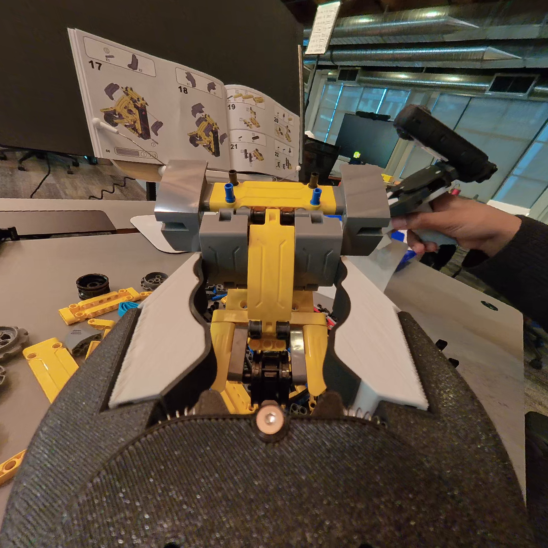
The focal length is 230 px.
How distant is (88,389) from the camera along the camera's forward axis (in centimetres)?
6.2

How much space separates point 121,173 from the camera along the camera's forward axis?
317.7 centimetres

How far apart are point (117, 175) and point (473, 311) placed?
3852mm

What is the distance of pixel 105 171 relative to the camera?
3071 millimetres

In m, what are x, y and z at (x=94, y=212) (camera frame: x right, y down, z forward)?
(-0.354, -0.122, 0.454)

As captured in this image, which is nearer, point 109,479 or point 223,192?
point 109,479

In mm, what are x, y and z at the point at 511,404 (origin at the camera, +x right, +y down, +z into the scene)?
(300, 165, 291)

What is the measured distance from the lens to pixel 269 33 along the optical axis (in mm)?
400

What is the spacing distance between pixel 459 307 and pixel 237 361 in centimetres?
55.5

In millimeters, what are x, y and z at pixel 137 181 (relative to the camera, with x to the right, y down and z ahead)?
(-1781, -1214, 3005)

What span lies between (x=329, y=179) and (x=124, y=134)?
2.80m

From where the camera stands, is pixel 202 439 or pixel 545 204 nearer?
pixel 202 439

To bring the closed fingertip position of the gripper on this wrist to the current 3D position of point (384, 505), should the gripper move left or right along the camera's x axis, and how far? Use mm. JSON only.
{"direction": "right", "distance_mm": 19}

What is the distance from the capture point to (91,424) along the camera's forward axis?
5.4 centimetres

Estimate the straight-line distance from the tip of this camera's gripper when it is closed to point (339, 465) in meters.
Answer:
0.12

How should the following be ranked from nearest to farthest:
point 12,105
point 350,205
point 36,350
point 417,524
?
1. point 417,524
2. point 350,205
3. point 36,350
4. point 12,105

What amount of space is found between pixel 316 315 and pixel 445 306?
0.47m

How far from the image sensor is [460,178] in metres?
0.28

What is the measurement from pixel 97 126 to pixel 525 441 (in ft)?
1.99

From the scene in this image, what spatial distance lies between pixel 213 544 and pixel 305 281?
10.9cm

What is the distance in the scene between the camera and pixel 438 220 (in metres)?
0.29

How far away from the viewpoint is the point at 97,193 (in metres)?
2.37

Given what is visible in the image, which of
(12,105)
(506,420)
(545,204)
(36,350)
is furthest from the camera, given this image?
(545,204)

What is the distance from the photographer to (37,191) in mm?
2104

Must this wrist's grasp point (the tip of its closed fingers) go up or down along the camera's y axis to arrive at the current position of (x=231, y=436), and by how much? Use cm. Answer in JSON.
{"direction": "down", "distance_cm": 4.9}

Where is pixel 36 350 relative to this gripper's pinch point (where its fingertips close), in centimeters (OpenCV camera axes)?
(-20.5, 8.0, 4.6)
